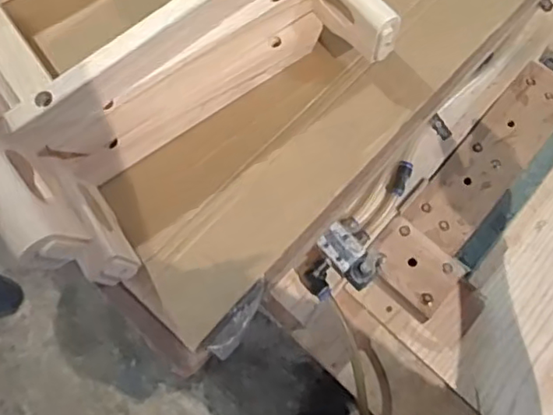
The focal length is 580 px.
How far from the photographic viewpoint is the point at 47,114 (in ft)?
1.663

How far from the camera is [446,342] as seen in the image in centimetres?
69.5

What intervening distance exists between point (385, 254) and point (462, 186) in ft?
0.423

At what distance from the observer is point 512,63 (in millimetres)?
714

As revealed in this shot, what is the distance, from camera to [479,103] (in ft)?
2.306

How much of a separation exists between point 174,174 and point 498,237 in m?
0.394

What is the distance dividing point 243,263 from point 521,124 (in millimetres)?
391

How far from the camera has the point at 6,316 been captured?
1.630 m

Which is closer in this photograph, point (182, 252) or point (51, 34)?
point (182, 252)

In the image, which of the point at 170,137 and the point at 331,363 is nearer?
the point at 170,137

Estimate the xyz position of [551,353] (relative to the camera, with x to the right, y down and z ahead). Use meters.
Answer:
(0.324, 0.167, 0.674)

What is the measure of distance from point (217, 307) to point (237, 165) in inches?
5.88

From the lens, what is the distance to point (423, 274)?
65.1cm

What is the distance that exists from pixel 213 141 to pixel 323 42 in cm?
16.8

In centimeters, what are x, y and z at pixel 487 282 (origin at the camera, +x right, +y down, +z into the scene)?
(26.0, 8.9, 70.4)

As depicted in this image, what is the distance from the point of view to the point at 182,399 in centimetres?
153.0

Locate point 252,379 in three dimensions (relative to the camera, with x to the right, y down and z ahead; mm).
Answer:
(-40, 397, 1512)

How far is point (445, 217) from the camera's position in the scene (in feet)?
2.228

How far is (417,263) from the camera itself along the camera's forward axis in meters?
0.655

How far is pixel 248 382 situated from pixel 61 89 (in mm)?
1130
